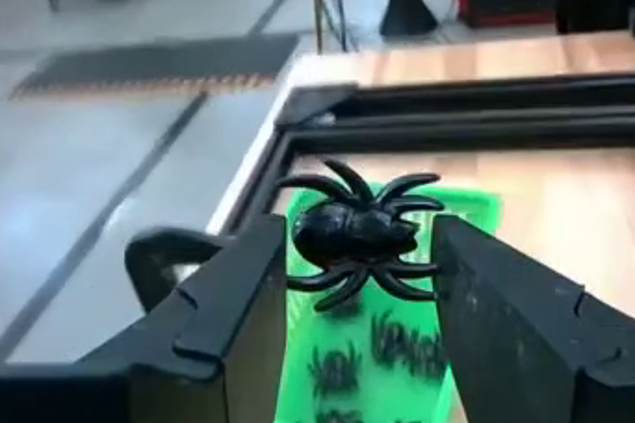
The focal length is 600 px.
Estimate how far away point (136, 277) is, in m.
0.377
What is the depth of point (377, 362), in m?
0.302
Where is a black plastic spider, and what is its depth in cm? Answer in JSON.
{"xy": [353, 234], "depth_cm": 11.1}
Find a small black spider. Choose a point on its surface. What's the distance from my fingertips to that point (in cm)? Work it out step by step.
Where the fingertips would meet: at (363, 242), depth ≈ 11.0 cm
Small black spider: at (333, 370), depth ≈ 30.4 cm
Forward = object depth - fingertip depth = 30.4 - 11.0 = 19.4 cm
Right of the fingertips ≈ 0.3 cm
Down from the fingertips ≈ 9.9 cm
Total distance = sqrt(forward^2 + right^2 + down^2) = sqrt(19.4^2 + 0.3^2 + 9.9^2) = 21.8 cm
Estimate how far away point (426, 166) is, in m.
0.435
